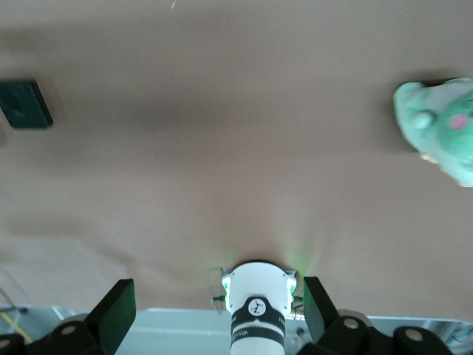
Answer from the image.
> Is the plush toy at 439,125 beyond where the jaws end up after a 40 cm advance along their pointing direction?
Nope
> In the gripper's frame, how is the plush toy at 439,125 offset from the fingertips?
Right 25.5 cm / up 10.3 cm / forward 18.9 cm
